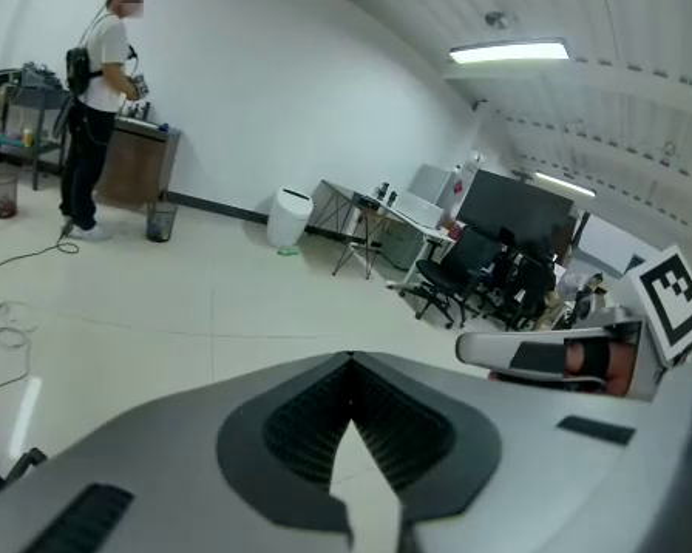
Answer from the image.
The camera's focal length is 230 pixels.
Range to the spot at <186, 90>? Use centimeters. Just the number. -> 148
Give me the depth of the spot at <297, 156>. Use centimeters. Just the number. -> 231
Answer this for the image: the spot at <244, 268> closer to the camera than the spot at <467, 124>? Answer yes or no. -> yes
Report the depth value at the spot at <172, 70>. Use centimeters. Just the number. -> 131
